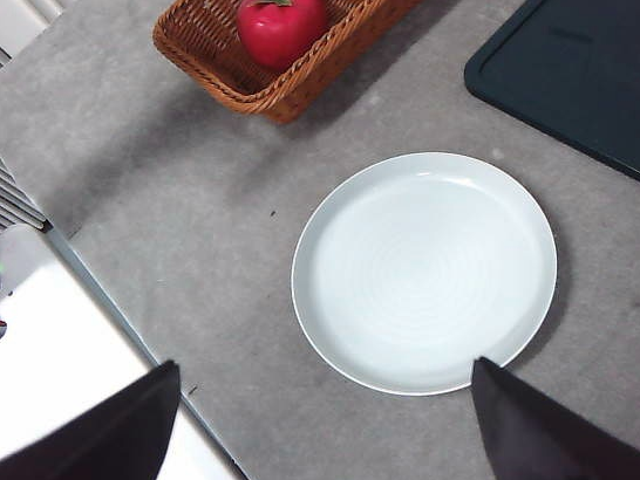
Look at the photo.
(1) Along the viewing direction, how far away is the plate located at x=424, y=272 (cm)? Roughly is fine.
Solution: 38
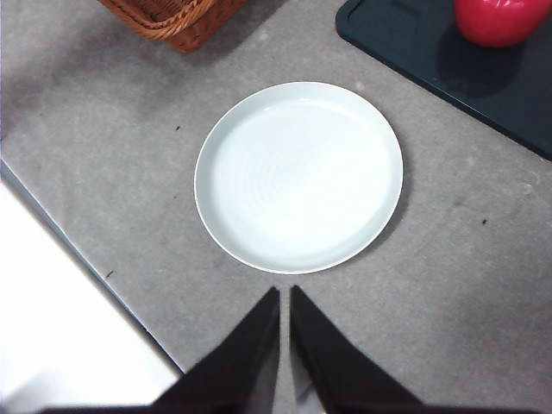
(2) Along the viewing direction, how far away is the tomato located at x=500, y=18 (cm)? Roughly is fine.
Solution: 32
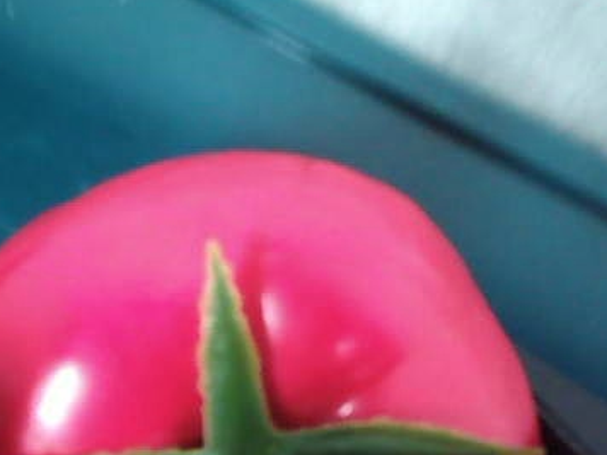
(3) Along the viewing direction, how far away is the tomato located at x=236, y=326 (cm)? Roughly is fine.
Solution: 9
